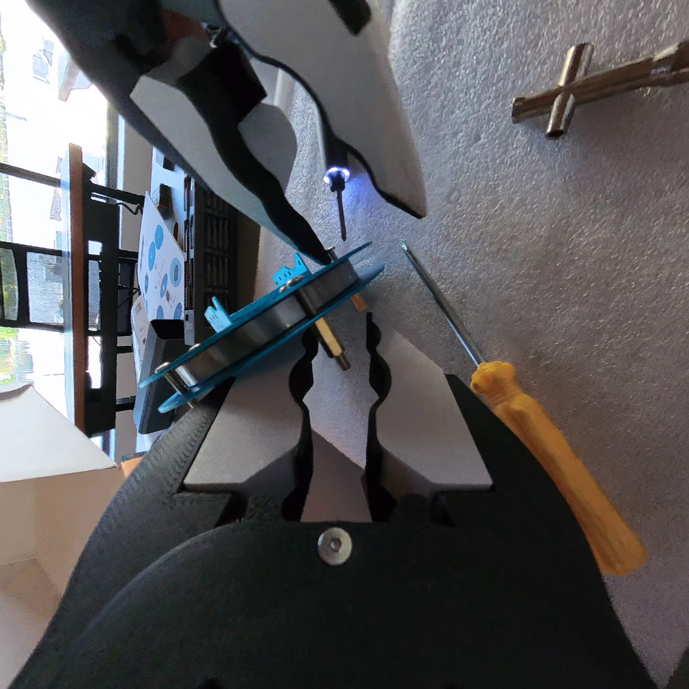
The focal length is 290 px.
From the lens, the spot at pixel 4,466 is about 27.0 cm away.
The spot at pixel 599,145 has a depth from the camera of 9.7 cm.
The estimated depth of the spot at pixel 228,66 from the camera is 12.0 cm.
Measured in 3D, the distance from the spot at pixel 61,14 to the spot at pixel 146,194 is 44.6 cm.
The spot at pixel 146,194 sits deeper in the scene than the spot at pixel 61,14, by 36.4 cm.
